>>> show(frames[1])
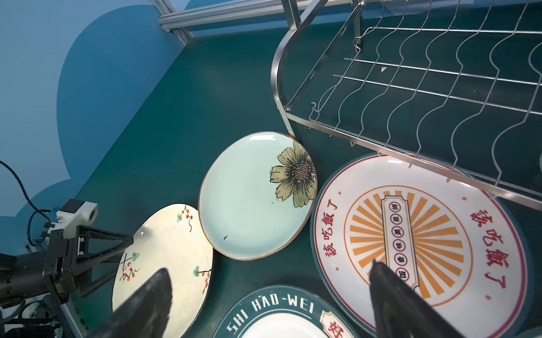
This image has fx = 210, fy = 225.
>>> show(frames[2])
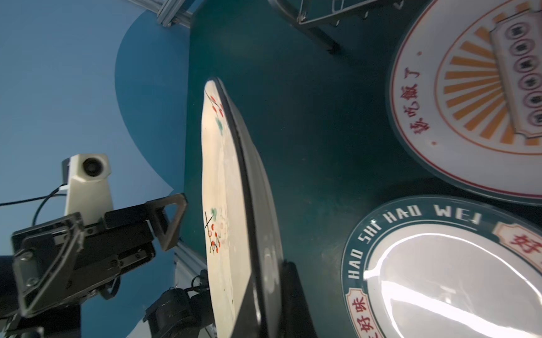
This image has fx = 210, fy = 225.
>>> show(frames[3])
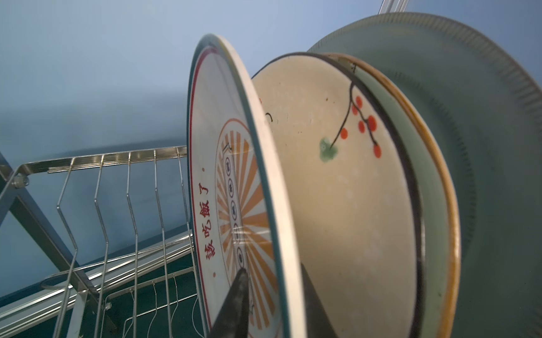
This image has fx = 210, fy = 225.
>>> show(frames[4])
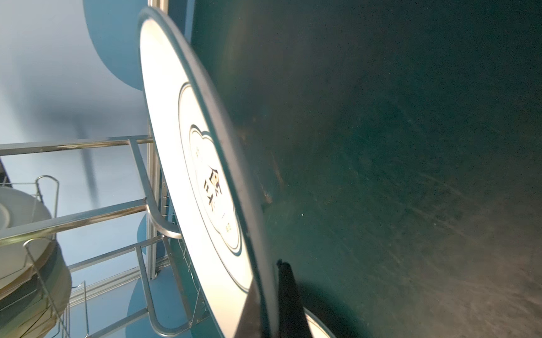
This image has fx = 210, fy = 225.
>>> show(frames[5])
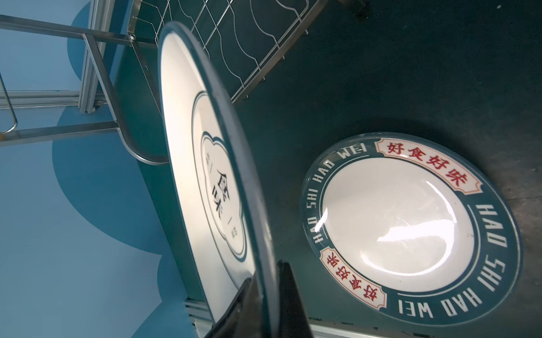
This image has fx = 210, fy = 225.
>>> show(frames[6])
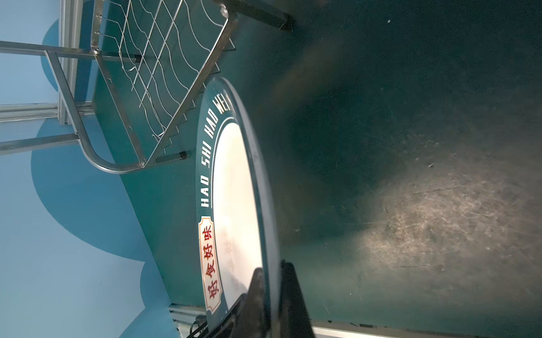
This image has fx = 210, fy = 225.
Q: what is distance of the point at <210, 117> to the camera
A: ~164 mm
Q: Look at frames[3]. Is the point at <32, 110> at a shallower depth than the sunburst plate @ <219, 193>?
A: No
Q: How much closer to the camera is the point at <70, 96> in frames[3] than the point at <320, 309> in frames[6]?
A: 86 mm
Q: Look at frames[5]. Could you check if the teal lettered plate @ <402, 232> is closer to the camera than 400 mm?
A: Yes
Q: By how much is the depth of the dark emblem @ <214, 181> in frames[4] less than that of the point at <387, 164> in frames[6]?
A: 68 mm
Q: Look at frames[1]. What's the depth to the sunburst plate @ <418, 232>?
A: ~253 mm
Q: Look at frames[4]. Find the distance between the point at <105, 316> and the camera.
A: ~815 mm
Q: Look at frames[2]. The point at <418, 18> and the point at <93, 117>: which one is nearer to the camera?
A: The point at <418, 18>
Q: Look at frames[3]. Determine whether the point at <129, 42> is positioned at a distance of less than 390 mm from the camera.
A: Yes
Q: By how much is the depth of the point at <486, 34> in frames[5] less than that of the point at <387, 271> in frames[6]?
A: 68 mm
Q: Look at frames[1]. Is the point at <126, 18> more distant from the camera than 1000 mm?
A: No
